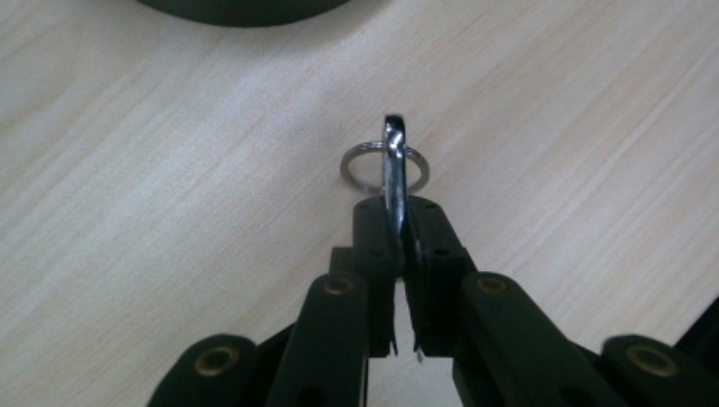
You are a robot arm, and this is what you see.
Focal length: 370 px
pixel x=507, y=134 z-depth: 14.4 cm
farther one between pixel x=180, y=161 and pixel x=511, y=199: pixel x=511, y=199
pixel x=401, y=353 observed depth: 14.3 cm
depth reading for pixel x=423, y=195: 14.1 cm
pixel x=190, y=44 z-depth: 12.4 cm
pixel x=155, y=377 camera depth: 12.9 cm
